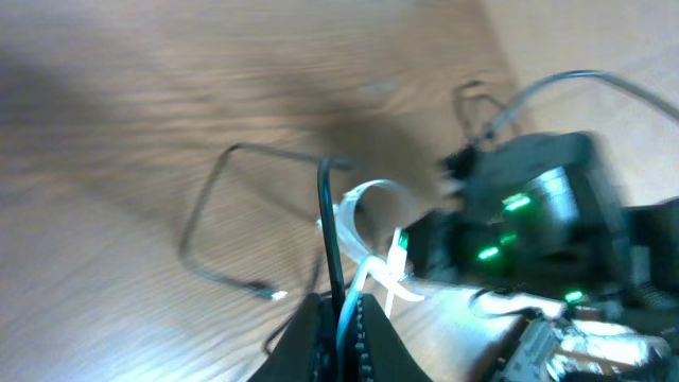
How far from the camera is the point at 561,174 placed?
7.54 inches

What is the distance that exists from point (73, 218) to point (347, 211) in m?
0.252

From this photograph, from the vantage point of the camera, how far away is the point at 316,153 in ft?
1.330

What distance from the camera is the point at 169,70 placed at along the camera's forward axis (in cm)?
32.5

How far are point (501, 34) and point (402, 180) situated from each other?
1.935 feet

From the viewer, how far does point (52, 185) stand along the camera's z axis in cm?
24.9

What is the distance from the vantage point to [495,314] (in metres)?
0.534

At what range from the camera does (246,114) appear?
0.363 meters

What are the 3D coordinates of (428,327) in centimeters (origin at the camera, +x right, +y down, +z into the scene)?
(11.0, 17.4, 44.0)

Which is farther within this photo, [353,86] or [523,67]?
[523,67]

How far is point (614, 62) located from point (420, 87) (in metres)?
0.457

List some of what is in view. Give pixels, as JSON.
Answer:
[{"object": "black cable", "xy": [326, 239]}, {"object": "white cable", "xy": [358, 278]}]

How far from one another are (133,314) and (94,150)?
0.132 metres

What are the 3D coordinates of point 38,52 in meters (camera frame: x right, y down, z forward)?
(-0.237, -0.108, 0.266)

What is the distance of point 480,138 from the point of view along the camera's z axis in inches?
25.67

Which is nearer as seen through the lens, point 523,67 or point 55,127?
point 55,127

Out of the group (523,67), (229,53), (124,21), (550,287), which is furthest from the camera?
(523,67)

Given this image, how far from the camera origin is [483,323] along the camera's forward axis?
20.08 inches
